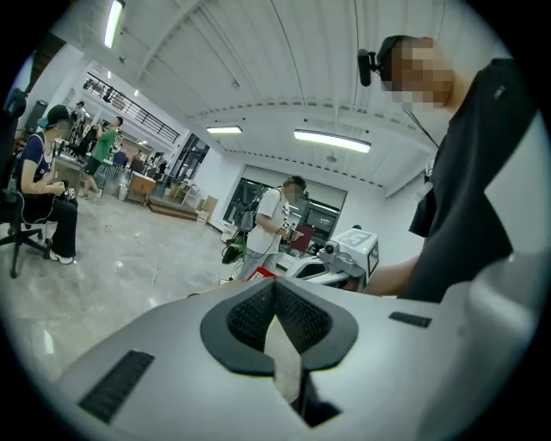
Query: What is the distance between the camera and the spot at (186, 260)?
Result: 1.73 meters
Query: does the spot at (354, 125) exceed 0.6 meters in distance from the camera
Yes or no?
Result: yes
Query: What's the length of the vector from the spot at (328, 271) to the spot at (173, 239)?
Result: 2.81 meters
